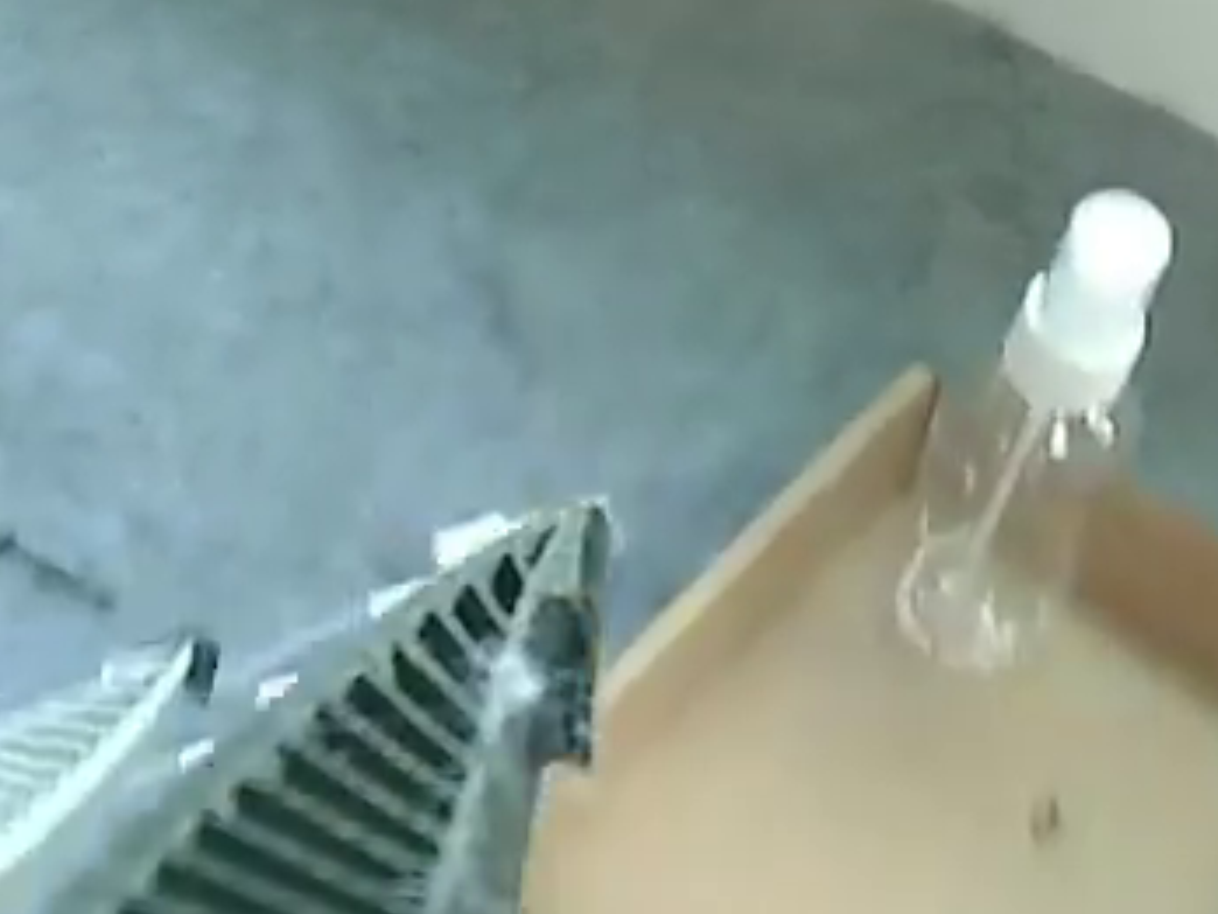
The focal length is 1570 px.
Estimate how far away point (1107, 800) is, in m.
0.345
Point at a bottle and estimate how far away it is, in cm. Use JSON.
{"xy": [1023, 449], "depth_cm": 30.1}
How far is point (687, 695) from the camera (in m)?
0.349
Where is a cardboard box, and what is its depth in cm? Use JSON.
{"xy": [845, 863], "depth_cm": 33.2}
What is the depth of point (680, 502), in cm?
38.6
